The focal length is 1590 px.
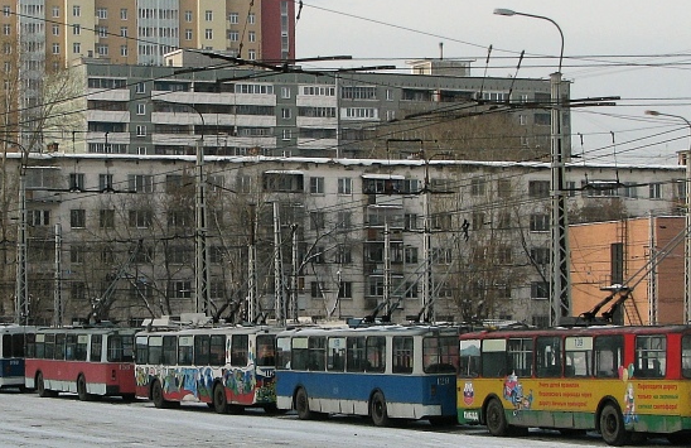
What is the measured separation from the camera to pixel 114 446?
28894 mm

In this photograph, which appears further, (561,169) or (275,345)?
(275,345)

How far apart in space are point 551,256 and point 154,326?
16727mm

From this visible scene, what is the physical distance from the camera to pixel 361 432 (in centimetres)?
3289

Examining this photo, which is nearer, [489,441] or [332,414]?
[489,441]

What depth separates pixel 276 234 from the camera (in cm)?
6142

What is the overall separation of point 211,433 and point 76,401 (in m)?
16.9

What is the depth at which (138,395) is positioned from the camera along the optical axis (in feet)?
157

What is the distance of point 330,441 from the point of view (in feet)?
97.8

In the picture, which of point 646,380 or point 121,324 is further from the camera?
point 121,324

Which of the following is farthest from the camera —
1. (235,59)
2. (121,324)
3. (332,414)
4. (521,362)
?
(121,324)

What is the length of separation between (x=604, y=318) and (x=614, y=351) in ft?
9.56

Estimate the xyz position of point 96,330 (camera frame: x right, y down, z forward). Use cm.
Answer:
(-773, 330, 4922)

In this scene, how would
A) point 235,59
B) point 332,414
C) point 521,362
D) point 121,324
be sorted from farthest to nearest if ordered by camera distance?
1. point 121,324
2. point 332,414
3. point 521,362
4. point 235,59

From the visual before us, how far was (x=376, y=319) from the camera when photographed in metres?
41.3

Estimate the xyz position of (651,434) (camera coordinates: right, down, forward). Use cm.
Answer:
(565, 390, 3009)

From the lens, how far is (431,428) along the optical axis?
115 ft

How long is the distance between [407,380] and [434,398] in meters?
0.83

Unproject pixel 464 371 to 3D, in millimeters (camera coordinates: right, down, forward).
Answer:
(2465, 3059, 33420)

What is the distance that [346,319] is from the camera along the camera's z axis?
4199 centimetres

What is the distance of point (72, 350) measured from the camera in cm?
5078

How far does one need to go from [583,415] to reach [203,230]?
20.3 metres

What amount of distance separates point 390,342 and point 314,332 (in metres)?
3.62
